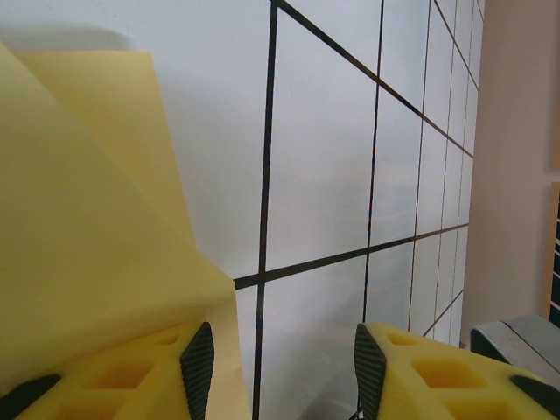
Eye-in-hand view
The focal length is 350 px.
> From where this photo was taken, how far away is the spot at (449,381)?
About 0.070m.
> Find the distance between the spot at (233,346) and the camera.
About 0.116m.
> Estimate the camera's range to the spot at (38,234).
About 0.068m.
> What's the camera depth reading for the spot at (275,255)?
About 0.132m.
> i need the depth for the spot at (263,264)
About 0.127m.
